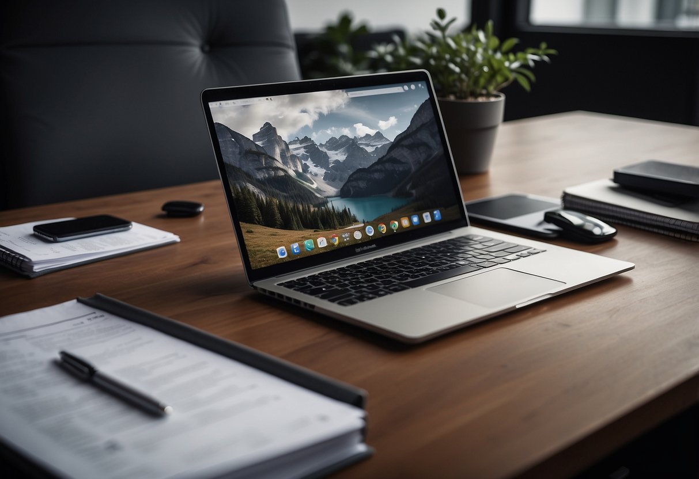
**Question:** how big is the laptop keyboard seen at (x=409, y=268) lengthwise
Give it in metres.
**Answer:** 0.28 meters

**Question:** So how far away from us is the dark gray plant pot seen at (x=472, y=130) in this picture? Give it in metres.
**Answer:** 1.56 meters

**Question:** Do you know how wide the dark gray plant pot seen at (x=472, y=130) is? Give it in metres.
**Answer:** 0.11 meters

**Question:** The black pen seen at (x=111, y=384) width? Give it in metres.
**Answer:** 0.01 meters

